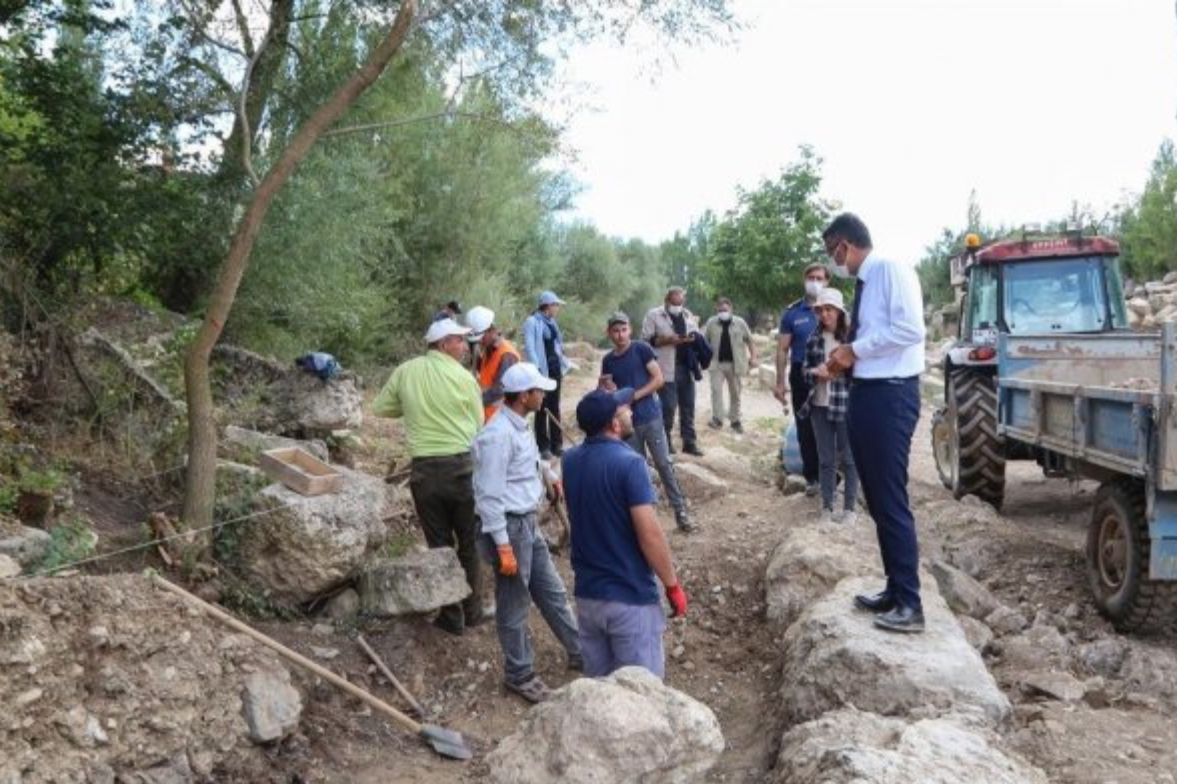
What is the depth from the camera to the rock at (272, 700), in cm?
403.5
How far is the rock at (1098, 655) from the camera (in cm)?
491.4
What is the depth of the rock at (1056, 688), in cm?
430.9
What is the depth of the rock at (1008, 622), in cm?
518.0
